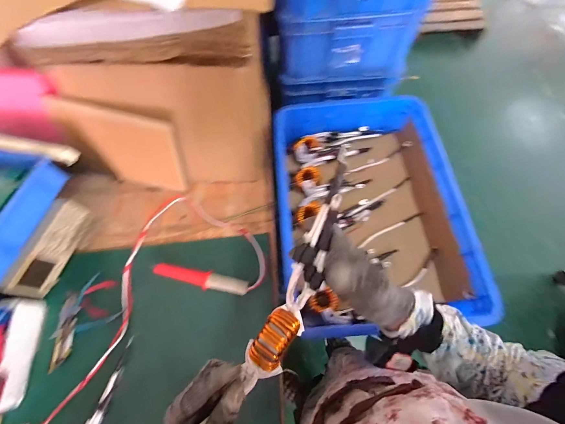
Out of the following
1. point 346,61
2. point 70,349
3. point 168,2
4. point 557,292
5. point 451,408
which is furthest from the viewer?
point 557,292

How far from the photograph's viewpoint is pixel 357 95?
89.3 centimetres

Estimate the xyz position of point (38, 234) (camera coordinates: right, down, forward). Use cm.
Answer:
(-53.9, 4.9, 57.0)

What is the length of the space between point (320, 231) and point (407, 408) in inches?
7.71

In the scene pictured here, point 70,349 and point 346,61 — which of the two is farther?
point 346,61

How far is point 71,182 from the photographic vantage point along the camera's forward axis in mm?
766

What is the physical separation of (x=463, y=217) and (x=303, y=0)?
25.31 inches

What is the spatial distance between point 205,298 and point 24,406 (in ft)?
1.372

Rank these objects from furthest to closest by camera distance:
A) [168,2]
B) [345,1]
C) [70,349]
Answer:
[345,1] > [70,349] > [168,2]

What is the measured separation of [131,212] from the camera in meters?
0.711

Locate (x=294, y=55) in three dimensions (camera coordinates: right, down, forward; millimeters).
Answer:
(36, -458, 754)

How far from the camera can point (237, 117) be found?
2.186 ft

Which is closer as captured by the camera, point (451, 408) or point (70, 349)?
point (451, 408)

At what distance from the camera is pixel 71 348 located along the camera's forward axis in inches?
23.28

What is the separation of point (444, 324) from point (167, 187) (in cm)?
70.9

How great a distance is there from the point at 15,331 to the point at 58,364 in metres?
0.115

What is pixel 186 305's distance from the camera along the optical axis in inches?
27.06

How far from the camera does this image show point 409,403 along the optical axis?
249 millimetres

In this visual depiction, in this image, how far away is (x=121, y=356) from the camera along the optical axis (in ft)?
1.964

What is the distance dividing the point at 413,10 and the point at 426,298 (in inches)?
30.06

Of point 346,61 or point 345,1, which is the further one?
point 346,61

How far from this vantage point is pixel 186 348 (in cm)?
65.3

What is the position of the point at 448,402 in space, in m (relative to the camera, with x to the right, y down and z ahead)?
(0.148, 0.170, 0.230)
